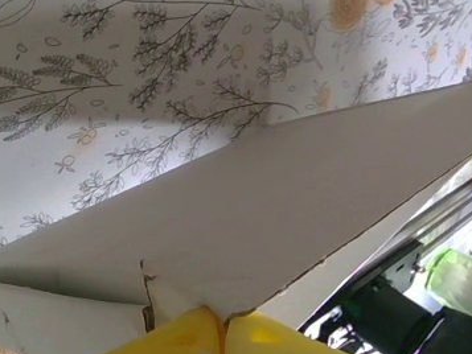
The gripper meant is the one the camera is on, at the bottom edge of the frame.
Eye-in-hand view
What distance lies between the off-white thin cardboard paper box at (265, 223) and the tips of the gripper? Reply in plain English. Answer: The separation between the fingertips and the off-white thin cardboard paper box at (265, 223) measures 2.0 in.
